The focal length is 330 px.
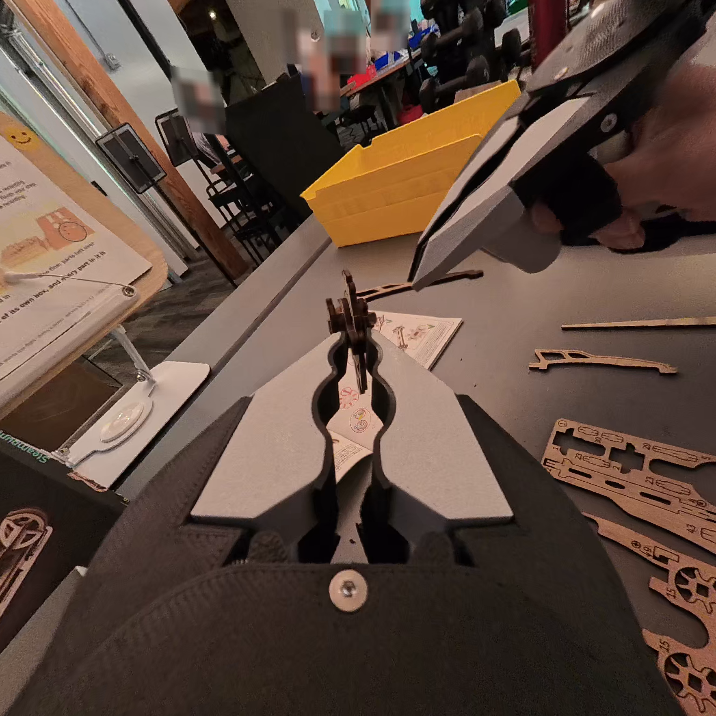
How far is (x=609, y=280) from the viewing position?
10.78 inches

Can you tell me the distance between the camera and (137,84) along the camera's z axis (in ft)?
13.240

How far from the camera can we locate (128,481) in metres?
0.349

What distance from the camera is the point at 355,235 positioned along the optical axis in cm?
54.2

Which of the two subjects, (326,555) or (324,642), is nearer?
(324,642)

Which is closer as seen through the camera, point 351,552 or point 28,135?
point 351,552

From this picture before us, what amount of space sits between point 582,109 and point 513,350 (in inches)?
6.50

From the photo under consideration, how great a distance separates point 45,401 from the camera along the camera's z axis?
2.071 meters

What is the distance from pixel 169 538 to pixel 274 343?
383 millimetres

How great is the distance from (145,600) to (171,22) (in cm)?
645.3

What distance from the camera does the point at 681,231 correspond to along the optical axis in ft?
0.589

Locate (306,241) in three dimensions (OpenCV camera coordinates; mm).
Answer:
(-108, -244, 686)

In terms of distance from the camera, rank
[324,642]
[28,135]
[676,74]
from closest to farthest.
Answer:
[324,642] < [676,74] < [28,135]

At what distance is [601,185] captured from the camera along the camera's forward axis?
0.143 metres

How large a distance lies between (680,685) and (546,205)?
0.199 m

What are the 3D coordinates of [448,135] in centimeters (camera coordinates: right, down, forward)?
(15.1, -37.0, 55.0)

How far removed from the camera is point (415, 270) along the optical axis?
0.187 m

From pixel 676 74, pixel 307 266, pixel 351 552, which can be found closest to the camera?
pixel 676 74

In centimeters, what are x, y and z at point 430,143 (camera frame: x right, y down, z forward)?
(12.4, -36.9, 57.0)

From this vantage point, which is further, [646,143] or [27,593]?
[27,593]

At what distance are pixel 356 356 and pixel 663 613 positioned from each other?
0.167 m

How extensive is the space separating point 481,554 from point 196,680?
0.046m

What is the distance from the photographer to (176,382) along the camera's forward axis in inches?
18.12
